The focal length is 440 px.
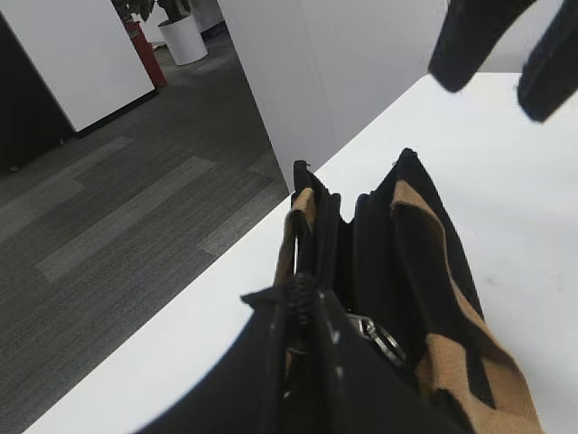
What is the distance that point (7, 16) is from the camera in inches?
114.37

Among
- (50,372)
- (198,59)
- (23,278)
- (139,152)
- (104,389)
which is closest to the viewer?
(104,389)

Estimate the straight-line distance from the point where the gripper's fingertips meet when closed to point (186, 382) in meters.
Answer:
0.340

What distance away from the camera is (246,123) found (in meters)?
2.682

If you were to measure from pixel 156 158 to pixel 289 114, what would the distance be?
1.618m

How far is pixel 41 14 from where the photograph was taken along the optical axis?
3.018 m

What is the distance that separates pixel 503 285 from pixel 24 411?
161.9 cm

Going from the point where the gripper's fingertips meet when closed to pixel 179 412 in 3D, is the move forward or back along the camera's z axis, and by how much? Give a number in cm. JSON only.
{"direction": "back", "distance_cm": 5.3}

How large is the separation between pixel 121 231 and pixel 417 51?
1765mm

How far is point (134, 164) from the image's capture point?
2730 mm

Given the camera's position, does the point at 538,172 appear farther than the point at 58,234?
No

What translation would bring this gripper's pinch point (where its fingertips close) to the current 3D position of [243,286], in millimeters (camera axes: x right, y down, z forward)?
(-55, 57, 367)

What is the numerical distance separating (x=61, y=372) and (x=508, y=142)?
1.596m

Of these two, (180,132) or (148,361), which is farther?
(180,132)

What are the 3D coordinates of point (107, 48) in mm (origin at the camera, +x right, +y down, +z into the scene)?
(-1399, -1181, 3388)

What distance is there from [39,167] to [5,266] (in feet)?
3.939

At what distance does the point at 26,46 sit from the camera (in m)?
3.027

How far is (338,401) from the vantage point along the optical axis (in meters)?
0.069

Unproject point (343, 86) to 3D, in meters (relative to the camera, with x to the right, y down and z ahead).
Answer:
(0.118, -0.266, 1.003)

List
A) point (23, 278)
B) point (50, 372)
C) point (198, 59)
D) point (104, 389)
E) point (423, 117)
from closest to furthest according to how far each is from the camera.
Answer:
1. point (104, 389)
2. point (423, 117)
3. point (50, 372)
4. point (23, 278)
5. point (198, 59)

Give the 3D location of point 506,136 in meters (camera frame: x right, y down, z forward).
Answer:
(0.261, -0.082, 0.543)

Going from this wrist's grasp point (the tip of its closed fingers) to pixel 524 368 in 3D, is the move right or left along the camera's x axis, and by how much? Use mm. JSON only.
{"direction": "right", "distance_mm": 171}

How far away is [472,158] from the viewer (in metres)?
0.535

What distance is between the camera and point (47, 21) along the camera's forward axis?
3058 mm

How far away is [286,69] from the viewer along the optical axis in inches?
45.35

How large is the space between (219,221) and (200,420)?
75.30 inches

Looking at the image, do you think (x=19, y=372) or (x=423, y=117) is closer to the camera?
(x=423, y=117)
